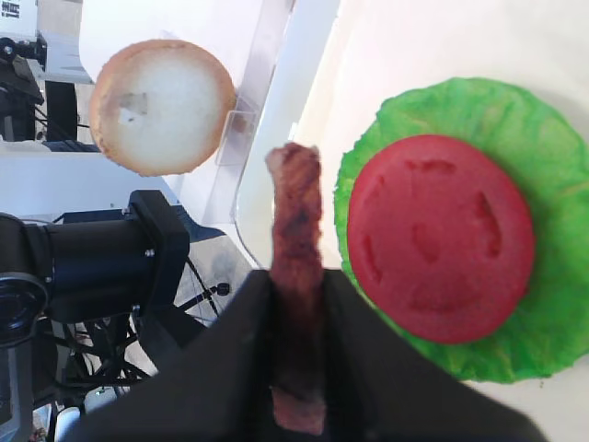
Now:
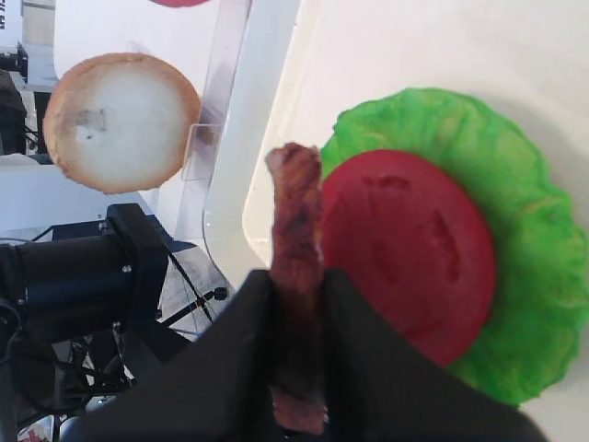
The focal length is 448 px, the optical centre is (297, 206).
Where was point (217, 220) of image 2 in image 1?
[248, 204]
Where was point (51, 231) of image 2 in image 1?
[63, 218]
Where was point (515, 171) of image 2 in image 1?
[558, 156]
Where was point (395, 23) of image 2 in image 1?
[438, 18]
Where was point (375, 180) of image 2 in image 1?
[418, 163]
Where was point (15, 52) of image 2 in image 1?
[34, 40]
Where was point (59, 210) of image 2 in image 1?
[73, 197]
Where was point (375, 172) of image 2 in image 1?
[419, 156]
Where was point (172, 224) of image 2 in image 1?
[199, 209]
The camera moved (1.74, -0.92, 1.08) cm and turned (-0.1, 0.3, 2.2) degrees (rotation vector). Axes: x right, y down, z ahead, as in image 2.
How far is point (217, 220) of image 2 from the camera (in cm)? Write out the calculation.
Match in image 1: (248, 204)
Lens distortion: small
Without the rotation = (248, 204) rotated by (0.1, -0.3, -2.2) degrees = (246, 205)
Parallax in x = 246 - 217 = 29 px
Pixels from centre = 246 - 297 = -51 px
Depth = (focal length * move right - pixels from centre * move ahead) / parallax = (448 * 1.74 - (-51) * 1.08) / 29 = (779.52 - (-55.08)) / 29 = 834.6 / 29 = 28.8 cm
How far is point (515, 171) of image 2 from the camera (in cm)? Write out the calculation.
Match in image 1: (558, 156)
Lens distortion: small
Without the rotation = (558, 156) rotated by (0.1, -0.3, -2.2) degrees = (553, 145)
Parallax in x = 553 - 515 = 38 px
Pixels from centre = 553 - 297 = 256 px
Depth = (focal length * move right - pixels from centre * move ahead) / parallax = (448 * 1.74 - 256 * 1.08) / 38 = (779.52 - 276.48) / 38 = 503.04 / 38 = 13.2 cm
